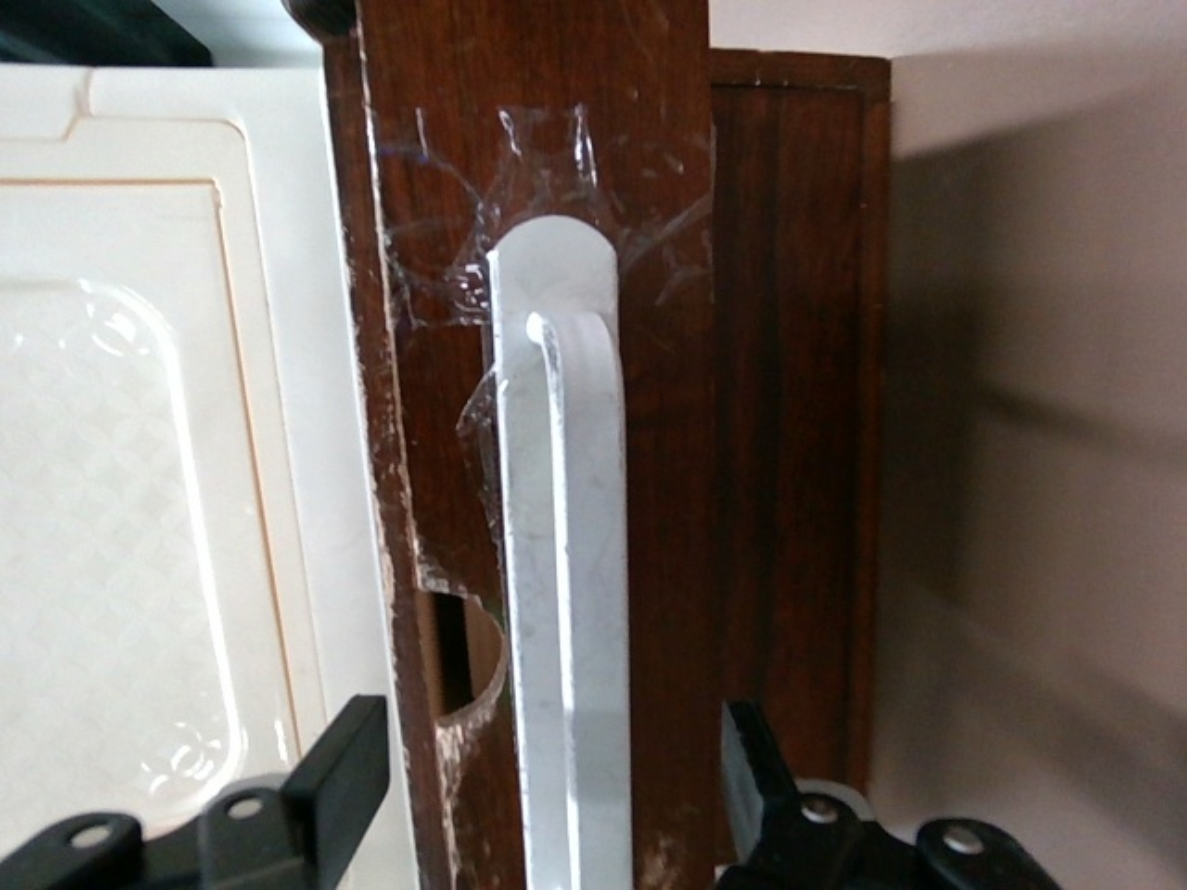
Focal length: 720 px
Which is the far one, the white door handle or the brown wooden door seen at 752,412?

The brown wooden door is deeper.

